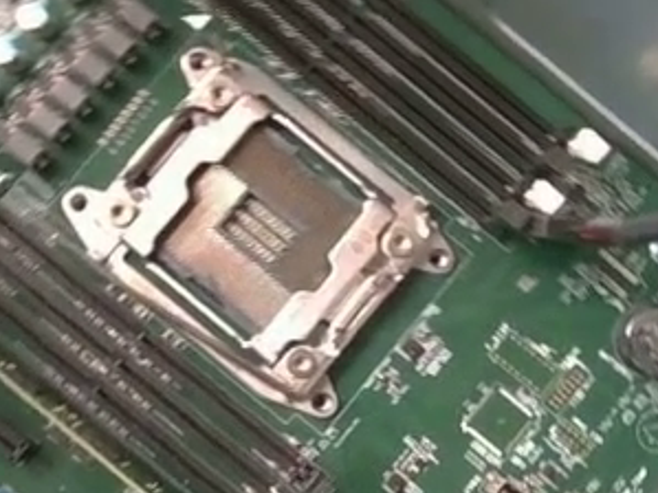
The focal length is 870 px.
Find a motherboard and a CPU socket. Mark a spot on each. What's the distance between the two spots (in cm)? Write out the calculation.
Motherboard: at (122, 307), depth ≈ 25.7 cm
CPU socket: at (249, 218), depth ≈ 26.0 cm
Gap across the image ≈ 4.6 cm
Depth gap = 26.0 - 25.7 = 0.3 cm
Straight-line distance = √(gap across the image² + depth gap²) = √(4.6² + 0.3²) = 4.6 cm
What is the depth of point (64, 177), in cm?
26.1
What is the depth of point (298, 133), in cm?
25.8
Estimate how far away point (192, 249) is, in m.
0.258
